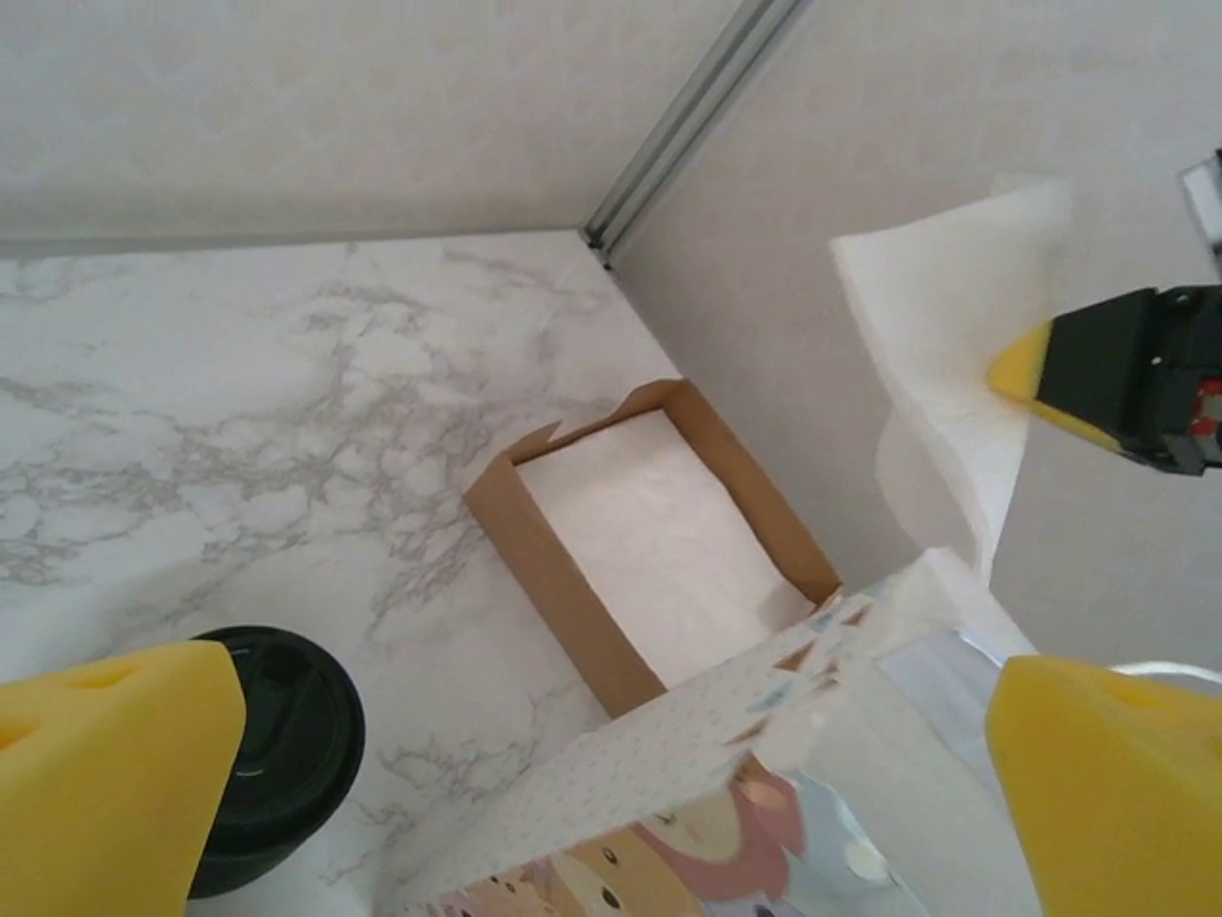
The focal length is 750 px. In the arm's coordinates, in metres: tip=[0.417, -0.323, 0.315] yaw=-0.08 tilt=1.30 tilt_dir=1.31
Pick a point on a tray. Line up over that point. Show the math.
Tray: at (543, 595)
Spot straight below the gripper: below the image
Offset right in the image ~ 0.126 m
Offset up in the image ~ 0.200 m
Image right, in the arm's axes = (cos(yaw), sin(yaw)) = (cos(-0.08), sin(-0.08)) = (0.997, -0.080)
Image up, in the arm's axes = (-sin(yaw), cos(yaw)) = (0.080, 0.997)
Move = offset right * image right + offset up * image up = 0.126 * (0.997, -0.080) + 0.200 * (0.080, 0.997) = (0.142, 0.189) m
Goal = tip + move = (0.417, -0.323) + (0.142, 0.189) = (0.559, -0.134) m
Length of the move = sqrt(0.142**2 + 0.189**2) = 0.236 m
Lined up already (within 0.02 m)? 0.236 >= 0.02, so no
